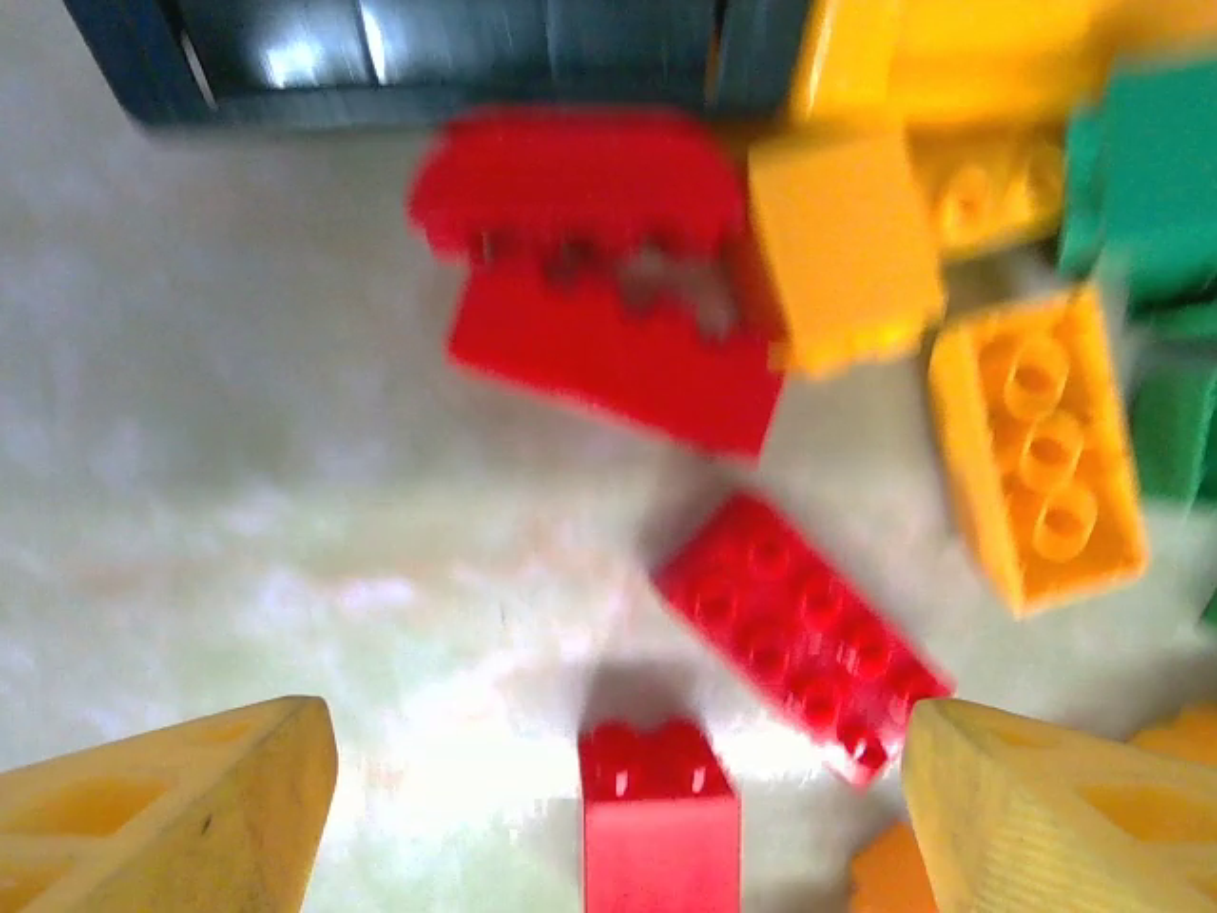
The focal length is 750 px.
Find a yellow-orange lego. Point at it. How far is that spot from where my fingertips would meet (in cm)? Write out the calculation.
Where the fingertips would meet: at (617, 689), depth ≈ 9.5 cm
Yellow-orange lego: at (839, 265), depth ≈ 14.4 cm
Forward = object depth − fingertip depth = 14.4 − 9.5 = 4.9 cm
Right of the fingertips ≈ 4.3 cm
Down from the fingertips ≈ -6.7 cm
Straight-line distance = √(forward² + right² + down²) = √(4.9² + 4.3² + (-6.7)²) = 9.3 cm
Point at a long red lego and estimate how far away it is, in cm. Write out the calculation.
Location: (750, 584)
Edges: (754, 685), (851, 588)
Apparent size = √((851 − 754)² + (685 − 588)²) = 137 px
True size ≈ 2.9 cm
Depth = focal length × true size / apparent size = 750 × 2.9 / 137 = 15.9 cm
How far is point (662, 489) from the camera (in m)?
0.18
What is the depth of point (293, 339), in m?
0.17
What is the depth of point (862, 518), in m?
0.18
